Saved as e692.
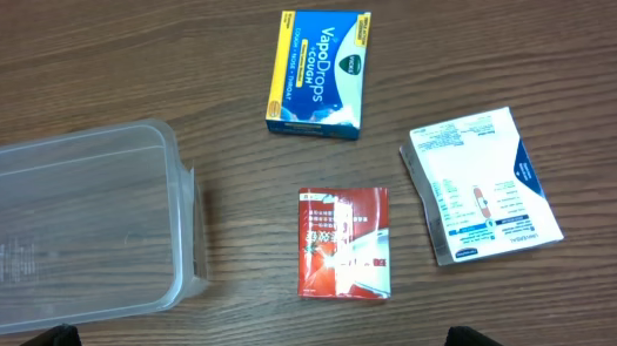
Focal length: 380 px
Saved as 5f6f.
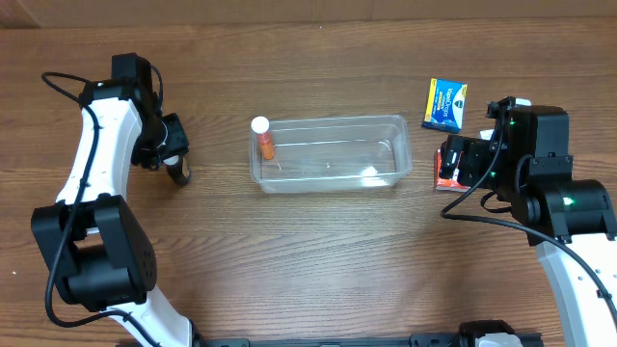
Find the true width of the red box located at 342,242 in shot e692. 2.7 inches.
